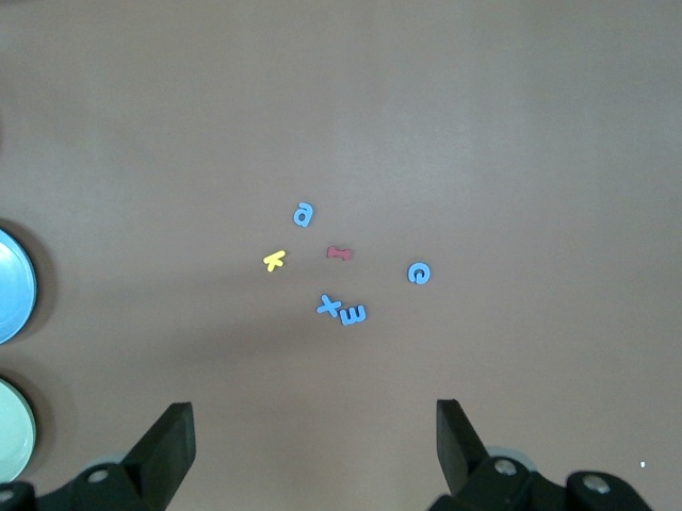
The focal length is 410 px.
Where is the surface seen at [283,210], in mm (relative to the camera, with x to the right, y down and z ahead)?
(-87, -69, 605)

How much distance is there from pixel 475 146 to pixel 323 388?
0.425 m

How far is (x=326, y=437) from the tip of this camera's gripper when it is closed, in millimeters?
531

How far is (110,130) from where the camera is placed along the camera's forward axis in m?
0.595

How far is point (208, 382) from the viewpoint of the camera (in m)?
0.639

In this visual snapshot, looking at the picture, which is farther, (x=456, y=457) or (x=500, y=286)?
(x=500, y=286)

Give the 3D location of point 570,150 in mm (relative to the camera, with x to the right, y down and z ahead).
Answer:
(324, -152, 584)

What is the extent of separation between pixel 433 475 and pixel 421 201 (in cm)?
43.2

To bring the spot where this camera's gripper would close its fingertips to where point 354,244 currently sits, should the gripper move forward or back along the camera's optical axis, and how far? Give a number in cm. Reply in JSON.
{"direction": "forward", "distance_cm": 44.5}

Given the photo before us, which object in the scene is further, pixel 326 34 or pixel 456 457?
pixel 326 34

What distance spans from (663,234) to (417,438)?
474 mm

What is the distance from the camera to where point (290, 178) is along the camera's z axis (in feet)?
1.964

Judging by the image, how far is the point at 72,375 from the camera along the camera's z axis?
0.645m

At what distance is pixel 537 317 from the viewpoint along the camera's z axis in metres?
0.615

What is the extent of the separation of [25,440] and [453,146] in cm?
77.7

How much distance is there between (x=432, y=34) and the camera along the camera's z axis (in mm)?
569

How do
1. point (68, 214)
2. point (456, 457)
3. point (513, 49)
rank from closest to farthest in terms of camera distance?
point (456, 457) < point (513, 49) < point (68, 214)

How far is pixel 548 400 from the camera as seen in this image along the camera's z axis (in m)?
0.631

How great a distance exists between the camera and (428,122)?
58.4 cm

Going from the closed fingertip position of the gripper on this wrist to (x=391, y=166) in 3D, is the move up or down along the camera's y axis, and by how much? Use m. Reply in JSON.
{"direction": "up", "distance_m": 0.190}

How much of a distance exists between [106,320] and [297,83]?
461mm

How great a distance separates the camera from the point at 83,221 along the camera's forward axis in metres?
0.613

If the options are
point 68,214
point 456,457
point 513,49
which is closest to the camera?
point 456,457

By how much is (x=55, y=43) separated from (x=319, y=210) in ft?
1.453

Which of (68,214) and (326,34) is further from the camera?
(68,214)

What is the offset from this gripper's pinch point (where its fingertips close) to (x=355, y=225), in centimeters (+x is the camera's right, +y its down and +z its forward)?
(2.8, -10.7, 44.1)

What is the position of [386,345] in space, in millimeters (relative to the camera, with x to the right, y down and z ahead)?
(65, 134, 626)
